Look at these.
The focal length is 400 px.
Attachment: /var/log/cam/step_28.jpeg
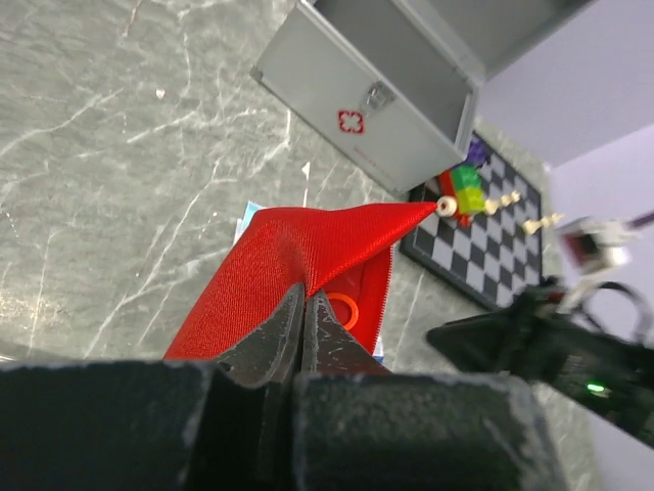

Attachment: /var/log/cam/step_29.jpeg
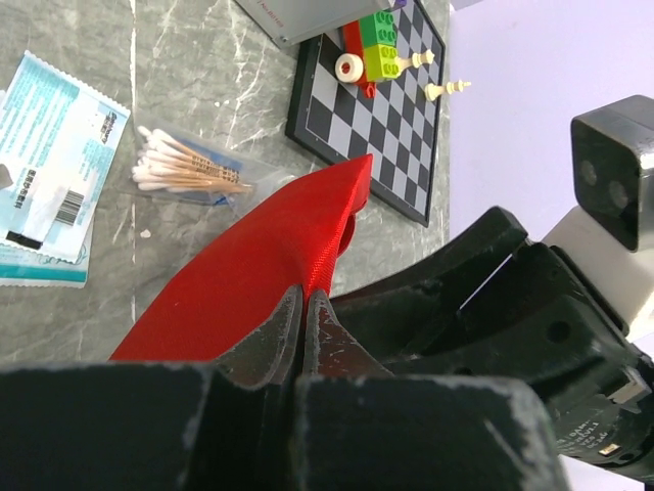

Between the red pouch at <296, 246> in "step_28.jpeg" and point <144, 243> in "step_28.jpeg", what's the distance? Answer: around 9.0 inches
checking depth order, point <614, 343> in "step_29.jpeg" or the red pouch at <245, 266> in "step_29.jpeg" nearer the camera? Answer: point <614, 343> in "step_29.jpeg"
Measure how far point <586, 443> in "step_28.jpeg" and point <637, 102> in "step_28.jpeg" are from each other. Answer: around 23.8 inches
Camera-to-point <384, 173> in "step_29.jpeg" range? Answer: around 19.6 inches
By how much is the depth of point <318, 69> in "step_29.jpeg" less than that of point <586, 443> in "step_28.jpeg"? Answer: 10.6 inches
